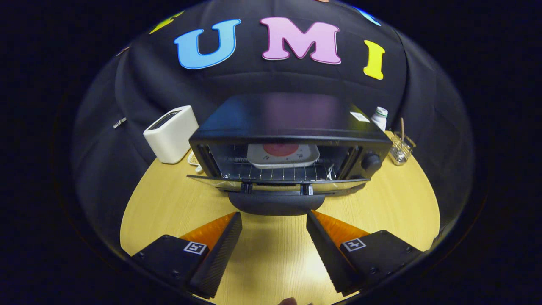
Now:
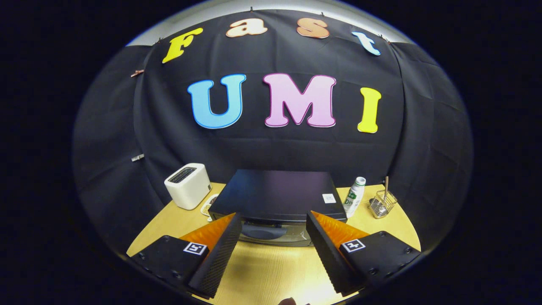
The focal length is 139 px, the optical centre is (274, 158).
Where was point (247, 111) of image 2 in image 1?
[242, 48]
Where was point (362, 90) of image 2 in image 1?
[366, 41]
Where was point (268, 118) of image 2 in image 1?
[265, 52]
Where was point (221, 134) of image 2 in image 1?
[211, 74]
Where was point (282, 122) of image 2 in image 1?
[282, 55]
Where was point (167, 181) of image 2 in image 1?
[147, 130]
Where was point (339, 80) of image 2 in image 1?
[343, 30]
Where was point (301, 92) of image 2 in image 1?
[303, 32]
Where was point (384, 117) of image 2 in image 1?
[388, 70]
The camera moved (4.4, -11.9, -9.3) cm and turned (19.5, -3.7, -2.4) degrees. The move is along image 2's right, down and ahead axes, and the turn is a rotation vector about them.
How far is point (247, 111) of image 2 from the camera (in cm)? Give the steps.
Same point in image 1: (242, 48)
Lens distortion: too large to triangulate
Depth by eye ~ 65.1 cm
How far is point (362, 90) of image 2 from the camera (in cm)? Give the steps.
Same point in image 1: (366, 41)
Lens distortion: too large to triangulate
Depth by eye ~ 57.3 cm
